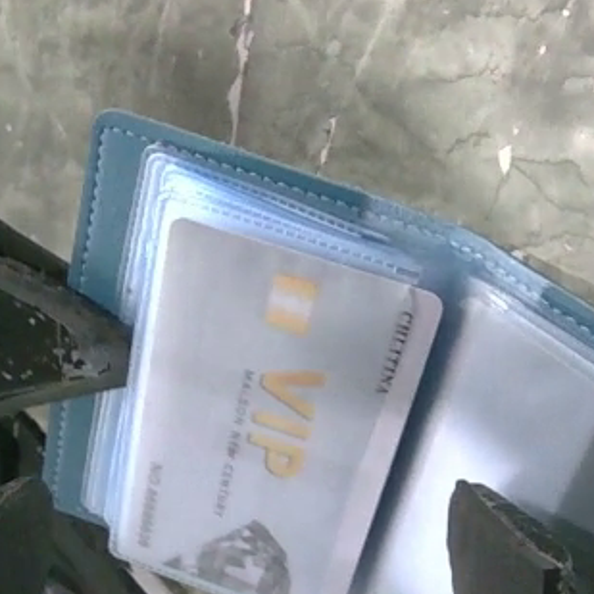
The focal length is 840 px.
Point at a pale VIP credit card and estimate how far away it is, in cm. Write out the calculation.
Pixel: (285, 337)
Endpoints: (132, 379), (390, 463)
Size in pixels = sqrt((390 - 132)^2 + (463 - 379)^2) = 271 px
Actual size: about 5.7 cm
Depth = focal length * actual size / size in pixels = 840 * 5.7 / 271 = 17.7 cm
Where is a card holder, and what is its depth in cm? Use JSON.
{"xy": [568, 418], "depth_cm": 13.9}
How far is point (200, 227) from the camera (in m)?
0.156
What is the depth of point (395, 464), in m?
0.173
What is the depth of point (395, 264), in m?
0.153
